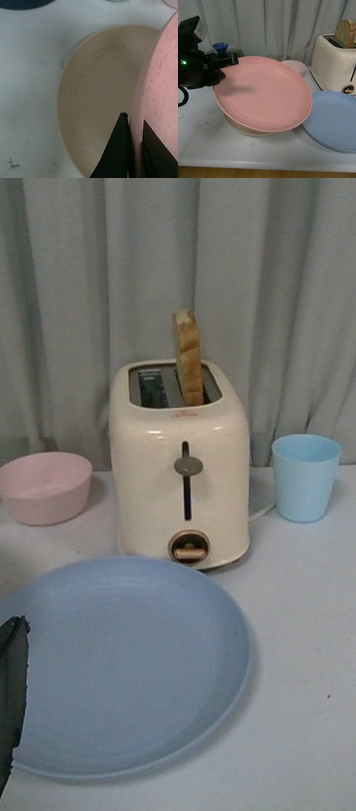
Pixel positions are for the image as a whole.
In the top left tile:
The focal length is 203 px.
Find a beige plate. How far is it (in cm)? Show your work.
Position in the image: (98, 95)
Edge pixels: (70, 159), (120, 26)
Span in the image = sqrt((120 - 70)^2 + (159 - 26)^2) = 142 px
Actual span: about 17.1 cm
Distance = focal length * actual span / span in the image = 203 * 17.1 / 142 = 24.4 cm
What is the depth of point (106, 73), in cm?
25.9
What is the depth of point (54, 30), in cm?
27.5
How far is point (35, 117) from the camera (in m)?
0.223
